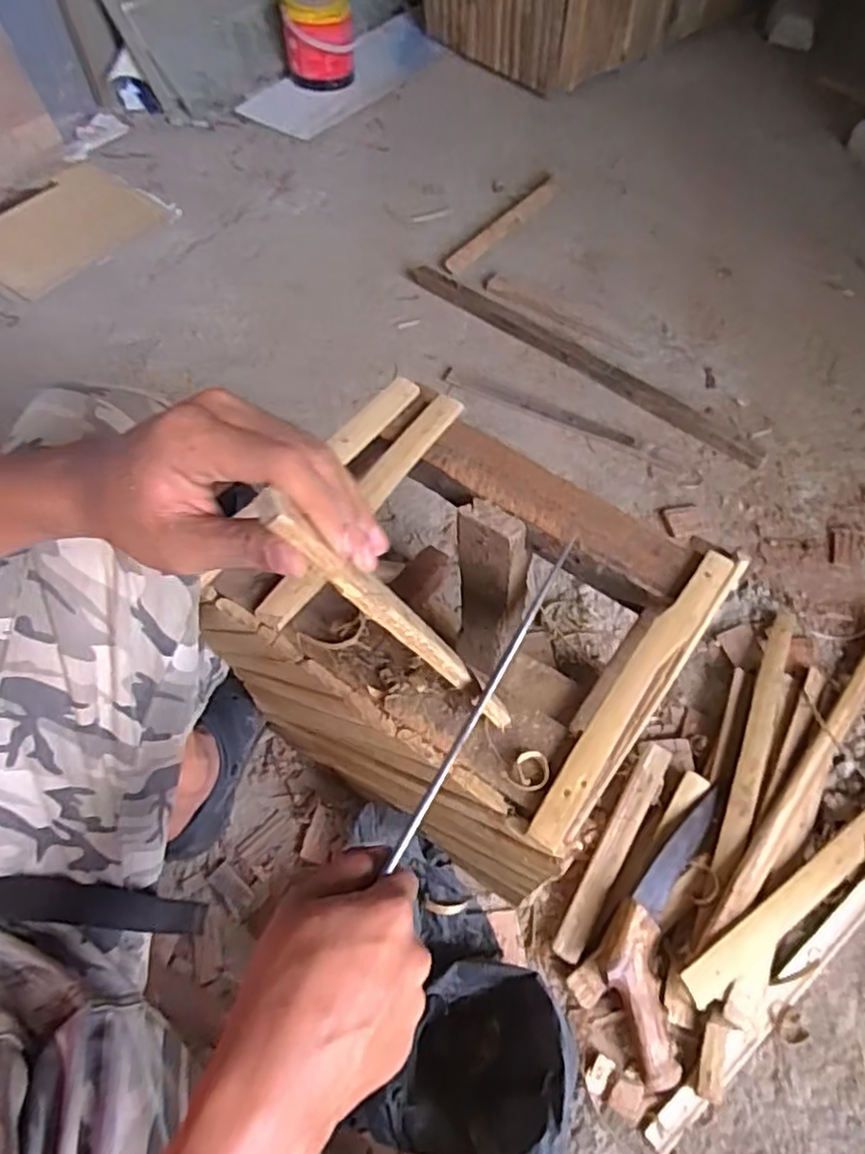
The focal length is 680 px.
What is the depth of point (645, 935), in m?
0.68
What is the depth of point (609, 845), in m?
0.73
